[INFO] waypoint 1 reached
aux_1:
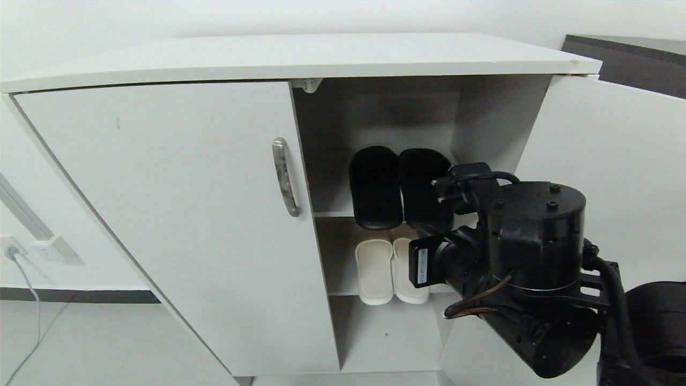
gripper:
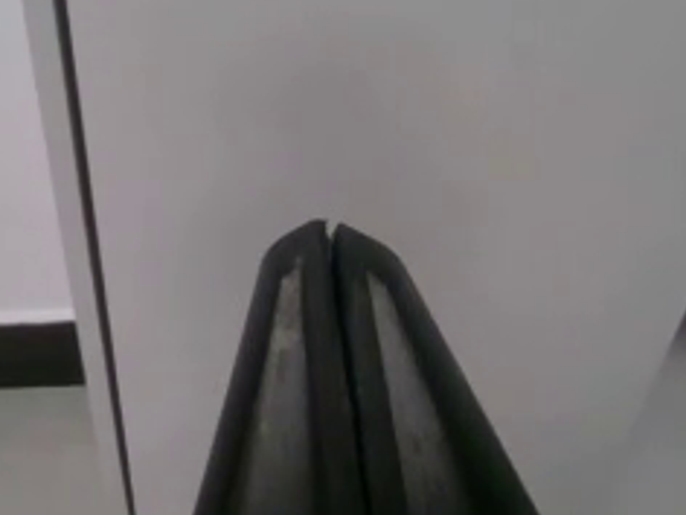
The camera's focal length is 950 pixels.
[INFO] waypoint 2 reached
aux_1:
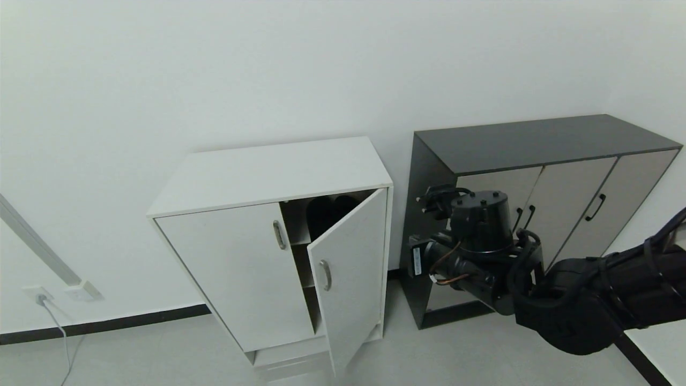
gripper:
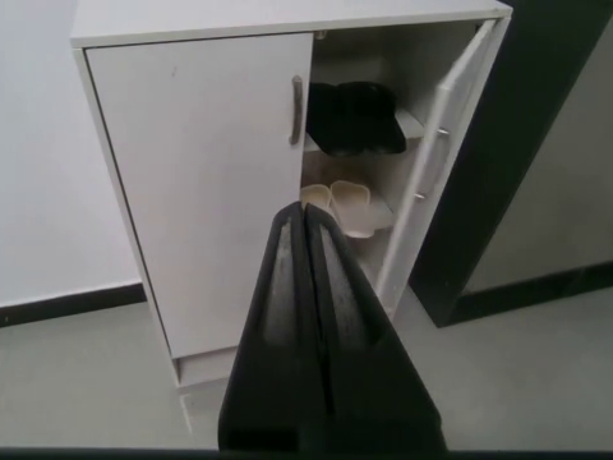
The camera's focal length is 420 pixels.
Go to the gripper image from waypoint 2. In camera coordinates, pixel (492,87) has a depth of 89 centimetres.
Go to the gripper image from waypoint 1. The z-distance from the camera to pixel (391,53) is 33 centimetres.
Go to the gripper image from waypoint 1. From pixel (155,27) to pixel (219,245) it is 10 centimetres.
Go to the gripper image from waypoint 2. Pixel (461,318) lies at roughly 124 centimetres from the camera.
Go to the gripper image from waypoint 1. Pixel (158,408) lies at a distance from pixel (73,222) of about 12 centimetres.
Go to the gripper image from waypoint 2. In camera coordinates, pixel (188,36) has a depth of 46 centimetres.
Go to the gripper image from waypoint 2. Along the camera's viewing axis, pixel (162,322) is 79 centimetres out.
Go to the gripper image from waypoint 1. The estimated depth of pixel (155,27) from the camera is 31 centimetres.
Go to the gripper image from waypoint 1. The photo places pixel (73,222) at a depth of 35 centimetres.
